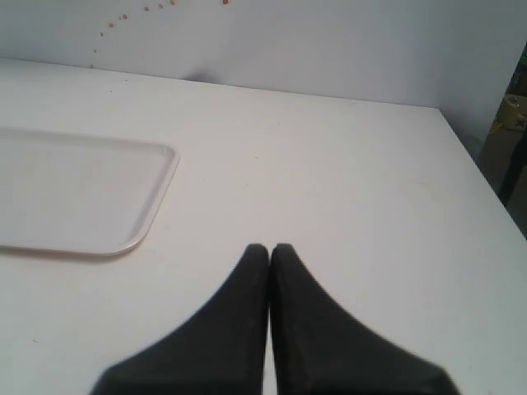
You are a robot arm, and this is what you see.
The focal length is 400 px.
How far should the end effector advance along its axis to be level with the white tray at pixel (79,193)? 29.0 cm
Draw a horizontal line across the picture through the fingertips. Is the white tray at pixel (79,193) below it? no
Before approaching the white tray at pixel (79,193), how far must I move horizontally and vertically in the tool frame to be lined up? 18.7 cm to the left and 8.6 cm down
